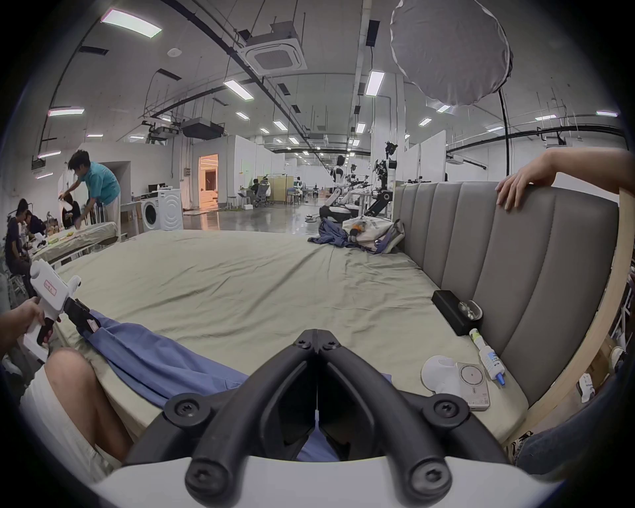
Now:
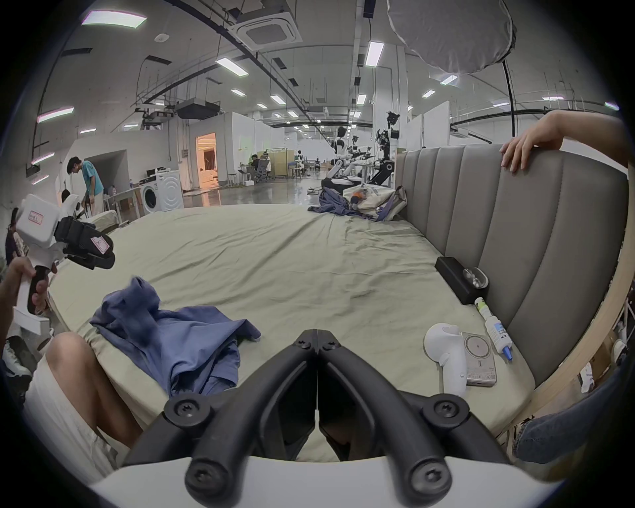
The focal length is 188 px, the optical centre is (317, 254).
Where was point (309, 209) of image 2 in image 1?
[309, 240]
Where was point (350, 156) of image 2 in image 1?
[348, 185]
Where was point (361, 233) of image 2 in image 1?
[360, 266]
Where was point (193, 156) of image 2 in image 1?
[195, 176]
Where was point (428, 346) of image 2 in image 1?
[425, 378]
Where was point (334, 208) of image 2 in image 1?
[334, 240]
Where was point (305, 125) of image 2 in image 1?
[305, 152]
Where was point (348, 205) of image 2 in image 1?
[347, 237]
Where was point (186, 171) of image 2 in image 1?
[187, 190]
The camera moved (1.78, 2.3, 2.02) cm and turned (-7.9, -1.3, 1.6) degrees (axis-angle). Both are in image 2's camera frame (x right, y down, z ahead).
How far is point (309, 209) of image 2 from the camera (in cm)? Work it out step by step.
Match in image 1: (309, 240)
Lens distortion: small
Without the rotation = (309, 240) rotated by (7.9, 1.3, -1.6) degrees = (312, 214)
Shift in y = 214 - 209 = 5 px, too small to triangulate
Depth ≈ 98.3 cm
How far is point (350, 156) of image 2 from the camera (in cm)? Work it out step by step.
Match in image 1: (348, 185)
Lens distortion: too large to triangulate
Depth ≈ 364.9 cm
